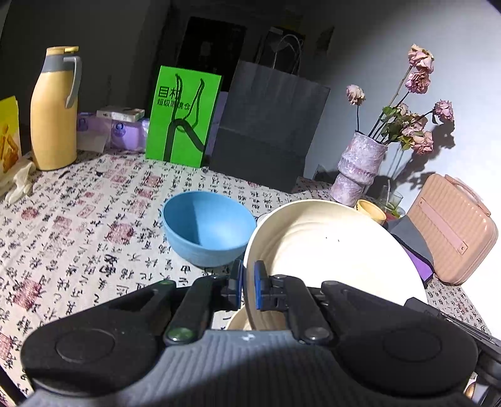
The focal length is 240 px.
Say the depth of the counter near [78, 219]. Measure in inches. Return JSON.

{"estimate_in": 13.8}

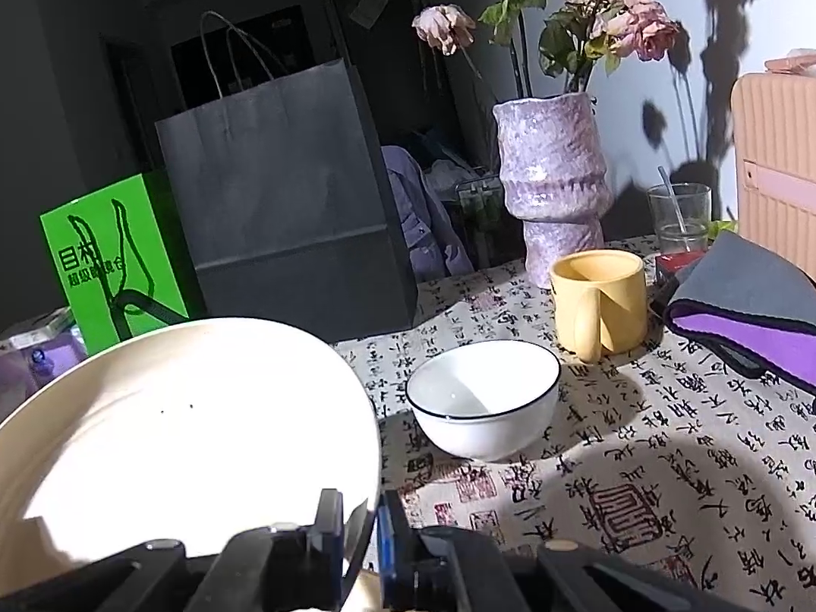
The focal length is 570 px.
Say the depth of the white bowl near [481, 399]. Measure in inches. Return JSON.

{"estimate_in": 18.2}

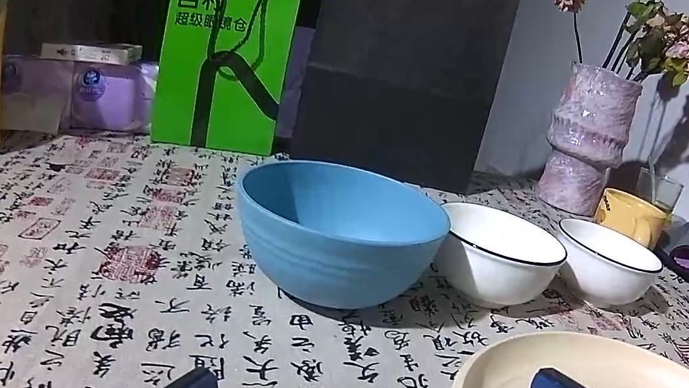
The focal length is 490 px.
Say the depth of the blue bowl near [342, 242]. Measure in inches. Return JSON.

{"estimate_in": 10.9}

